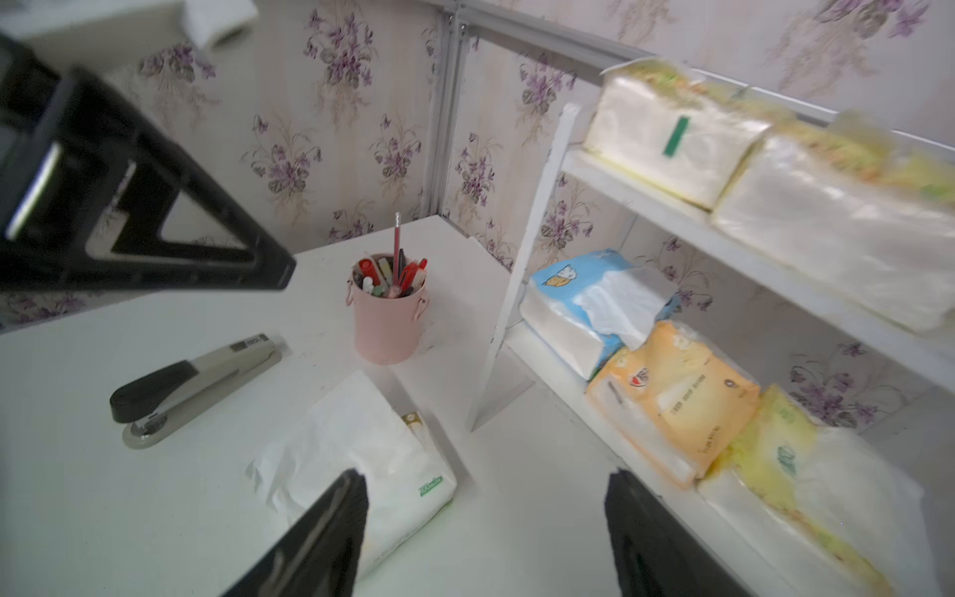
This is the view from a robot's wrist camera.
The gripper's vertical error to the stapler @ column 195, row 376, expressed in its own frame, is 5.6 in down.
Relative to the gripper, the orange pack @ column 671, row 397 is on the right.
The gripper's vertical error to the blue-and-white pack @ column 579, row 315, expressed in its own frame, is 2.4 in down.
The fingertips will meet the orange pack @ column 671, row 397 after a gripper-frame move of 6.2 in right, 4.2 in down and 6.0 in forward.
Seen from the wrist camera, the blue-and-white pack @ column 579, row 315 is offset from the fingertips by 3.4 in right.
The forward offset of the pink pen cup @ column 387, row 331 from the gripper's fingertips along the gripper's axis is 12.4 in.
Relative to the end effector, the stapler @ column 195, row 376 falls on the left.
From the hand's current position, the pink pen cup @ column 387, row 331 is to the left.
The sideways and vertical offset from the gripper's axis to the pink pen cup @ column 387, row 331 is 5.0 in left and 5.8 in down.
